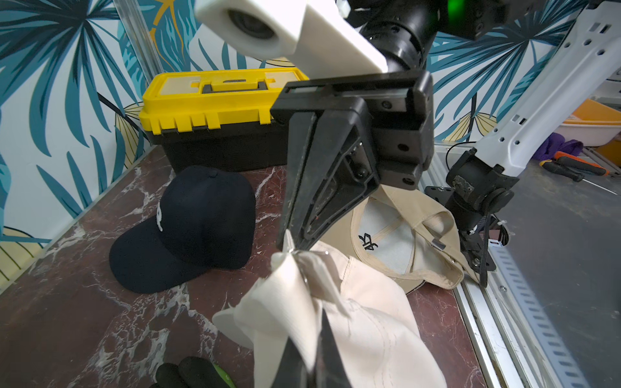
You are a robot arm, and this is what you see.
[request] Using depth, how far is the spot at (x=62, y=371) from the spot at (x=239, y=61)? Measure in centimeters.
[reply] 63.8 centimeters
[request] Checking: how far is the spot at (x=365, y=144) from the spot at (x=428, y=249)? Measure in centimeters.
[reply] 35.6 centimeters
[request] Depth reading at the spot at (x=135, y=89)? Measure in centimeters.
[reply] 58.2 centimeters
